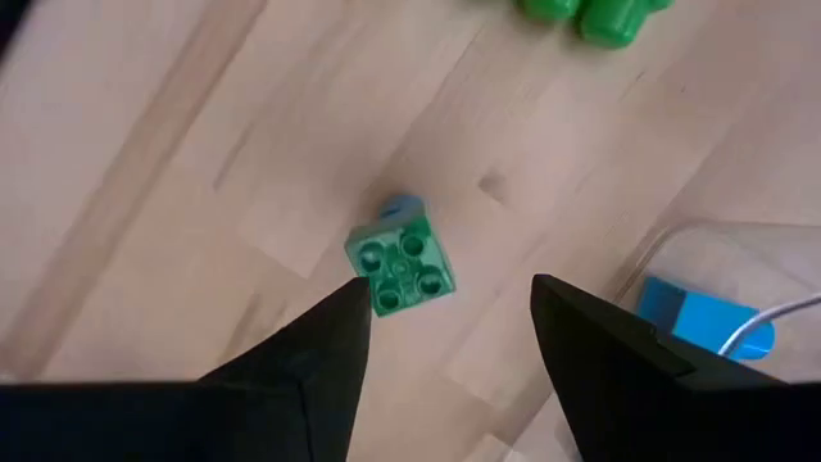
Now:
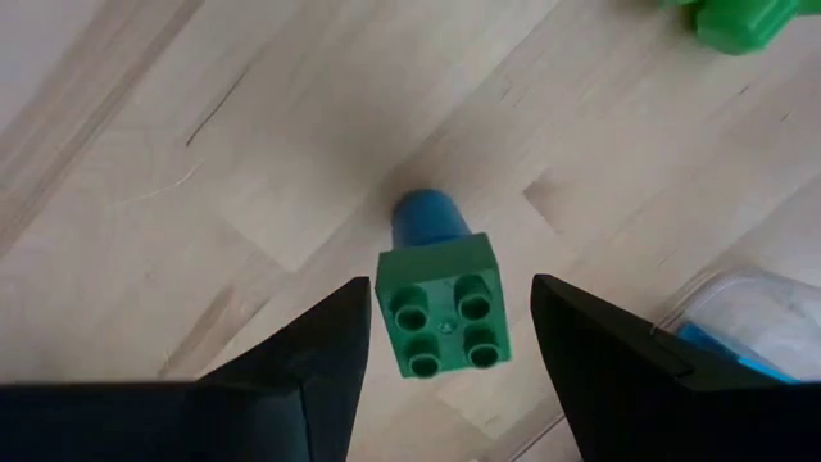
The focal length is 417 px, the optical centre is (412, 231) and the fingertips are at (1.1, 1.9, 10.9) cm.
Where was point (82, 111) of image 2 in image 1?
[137, 182]
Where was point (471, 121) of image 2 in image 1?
[426, 134]
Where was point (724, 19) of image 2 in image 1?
[598, 25]
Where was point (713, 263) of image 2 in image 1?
[661, 221]
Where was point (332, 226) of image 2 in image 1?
[332, 232]
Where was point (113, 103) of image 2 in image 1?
[160, 167]
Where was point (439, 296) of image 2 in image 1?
[390, 243]
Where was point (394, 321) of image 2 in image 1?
[359, 266]
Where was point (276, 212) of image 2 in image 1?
[286, 229]
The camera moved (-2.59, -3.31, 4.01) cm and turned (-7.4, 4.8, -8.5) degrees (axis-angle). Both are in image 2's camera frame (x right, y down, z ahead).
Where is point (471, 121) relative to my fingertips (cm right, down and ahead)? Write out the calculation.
Match in image 1: (426, 134)
Lens distortion: small
Without the rotation = (426, 134) rotated by (7.4, -4.8, 8.5) degrees = (410, 76)
Disparity in x = 410 − 471 = -61 px
Pixels from centre = 410 − 412 = -2 px
Depth = (focal length × move right − pixels from centre × move ahead) / disparity = (417 × (-2.59) − (-2) × 4.01) / (-61) = (-1080.03 − (-8.02)) / (-61) = -1072.01 / (-61) = 17.6 cm
Right of the camera = (x − centre x) × depth / focal length = (471 − 412) × 17.6 / 417 = 2.5 cm
Down from the camera = (y − centre y) × depth / focal length = (121 − 231) × 17.6 / 417 = -4.6 cm
From the fingertips = (right, down, depth) − fingertips = (2.5, -4.6, 17.6) − (1.1, 1.9, 10.9) = (1.4, -6.5, 6.7) cm
Is that point where the fingertips would close? no
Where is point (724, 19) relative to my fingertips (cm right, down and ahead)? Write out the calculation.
Match in image 1: (598, 25)
Lens distortion: small
Without the rotation = (598, 25) rotated by (7.4, -4.8, 8.5) degrees = (602, -8)
Disparity in x = 602 − 724 = -122 px
Pixels from centre = 602 − 412 = 190 px
Depth = (focal length × move right − pixels from centre × move ahead) / disparity = (417 × (-2.59) − 190 × 4.01) / (-122) = (-1080.03 − 761.9) / (-122) = -1841.93 / (-122) = 15.1 cm
Right of the camera ≈ 11.5 cm
Down from the camera ≈ -7.8 cm
From the fingertips = (right, down, depth) − fingertips = (11.5, -7.8, 15.1) − (1.1, 1.9, 10.9) = (10.4, -9.7, 4.2) cm
Is that point where the fingertips would close? no
